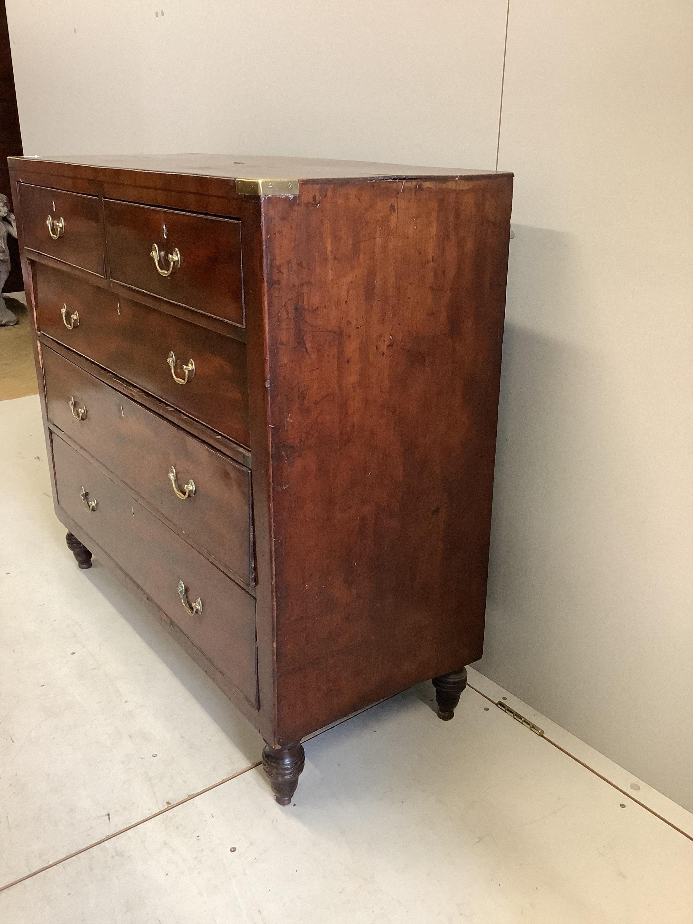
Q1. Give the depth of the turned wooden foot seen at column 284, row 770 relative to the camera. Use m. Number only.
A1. 2.269

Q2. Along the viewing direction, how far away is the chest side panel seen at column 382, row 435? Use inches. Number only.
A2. 84.7

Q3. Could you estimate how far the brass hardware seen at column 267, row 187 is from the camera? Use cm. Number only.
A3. 188.5

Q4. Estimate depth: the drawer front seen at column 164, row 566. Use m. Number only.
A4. 2.509

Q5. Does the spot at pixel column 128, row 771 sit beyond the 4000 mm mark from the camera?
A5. no

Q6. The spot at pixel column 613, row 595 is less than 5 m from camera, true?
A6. yes

